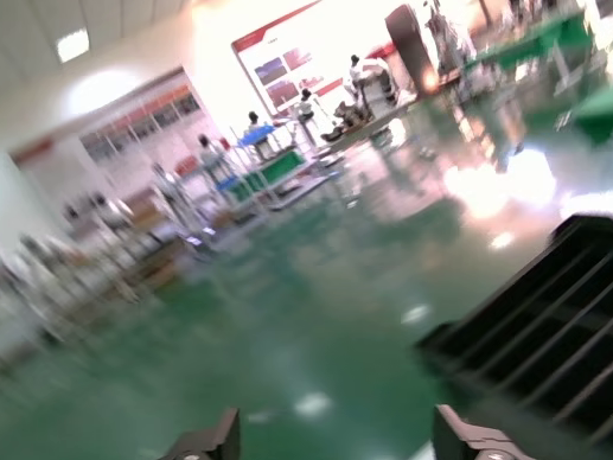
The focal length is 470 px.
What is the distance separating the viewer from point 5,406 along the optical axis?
16.475ft

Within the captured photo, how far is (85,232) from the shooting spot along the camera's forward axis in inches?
265.08

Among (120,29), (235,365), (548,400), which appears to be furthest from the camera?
(120,29)

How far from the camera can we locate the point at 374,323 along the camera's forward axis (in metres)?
2.664

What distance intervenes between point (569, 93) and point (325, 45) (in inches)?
154.94

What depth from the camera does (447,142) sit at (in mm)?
5190

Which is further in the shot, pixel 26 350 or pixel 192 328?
pixel 26 350

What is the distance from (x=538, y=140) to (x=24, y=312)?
6.592 metres

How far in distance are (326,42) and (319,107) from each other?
4.437 ft

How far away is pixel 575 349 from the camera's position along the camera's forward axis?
495mm

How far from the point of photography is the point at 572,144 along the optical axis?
342.6cm

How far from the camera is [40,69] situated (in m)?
6.304

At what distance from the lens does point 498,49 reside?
17.084 feet

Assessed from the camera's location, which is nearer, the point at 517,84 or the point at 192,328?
the point at 192,328

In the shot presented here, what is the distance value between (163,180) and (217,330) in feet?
11.178

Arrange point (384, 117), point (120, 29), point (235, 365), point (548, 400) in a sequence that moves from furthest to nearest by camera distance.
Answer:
1. point (120, 29)
2. point (384, 117)
3. point (235, 365)
4. point (548, 400)

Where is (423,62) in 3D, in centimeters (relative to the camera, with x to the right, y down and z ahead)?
(172.2, -245.5, 681.7)

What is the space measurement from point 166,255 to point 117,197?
4.149ft

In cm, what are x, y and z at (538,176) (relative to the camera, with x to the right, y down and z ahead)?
(163.8, -38.0, 322.4)

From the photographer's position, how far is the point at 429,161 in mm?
4952

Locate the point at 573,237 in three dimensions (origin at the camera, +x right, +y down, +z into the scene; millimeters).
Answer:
(371, 11, 631)

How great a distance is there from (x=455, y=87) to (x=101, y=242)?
17.436 ft

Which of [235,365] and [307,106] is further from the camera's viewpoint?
[307,106]
